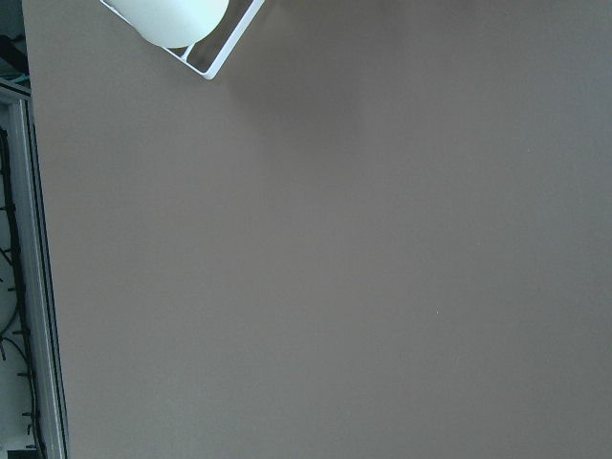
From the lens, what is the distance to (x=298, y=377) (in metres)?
0.381

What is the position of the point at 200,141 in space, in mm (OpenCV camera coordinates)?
(-92, -79, 385)

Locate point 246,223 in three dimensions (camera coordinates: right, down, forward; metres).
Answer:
(-0.052, -0.008, 0.382)

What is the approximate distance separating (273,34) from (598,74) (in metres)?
0.260

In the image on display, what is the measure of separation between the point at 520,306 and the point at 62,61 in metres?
0.448

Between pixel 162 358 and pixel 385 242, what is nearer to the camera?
pixel 385 242

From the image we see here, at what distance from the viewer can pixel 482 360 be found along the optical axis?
14.23 inches

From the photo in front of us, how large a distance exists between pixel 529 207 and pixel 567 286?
2.74 inches

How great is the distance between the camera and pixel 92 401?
406 mm

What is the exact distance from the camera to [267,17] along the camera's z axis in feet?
1.228

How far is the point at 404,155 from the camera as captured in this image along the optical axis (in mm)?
364

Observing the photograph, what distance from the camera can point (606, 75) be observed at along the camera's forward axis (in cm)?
34.3

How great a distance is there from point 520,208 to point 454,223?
5.2cm

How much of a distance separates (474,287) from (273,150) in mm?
200

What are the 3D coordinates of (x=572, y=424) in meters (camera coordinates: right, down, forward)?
(0.213, 0.154, 0.354)

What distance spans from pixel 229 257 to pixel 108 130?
0.157m

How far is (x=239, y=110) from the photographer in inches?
14.96

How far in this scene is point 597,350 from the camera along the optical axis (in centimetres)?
35.0

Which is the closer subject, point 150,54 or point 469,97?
point 469,97

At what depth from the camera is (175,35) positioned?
0.299 m

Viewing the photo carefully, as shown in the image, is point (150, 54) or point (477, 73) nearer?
point (477, 73)
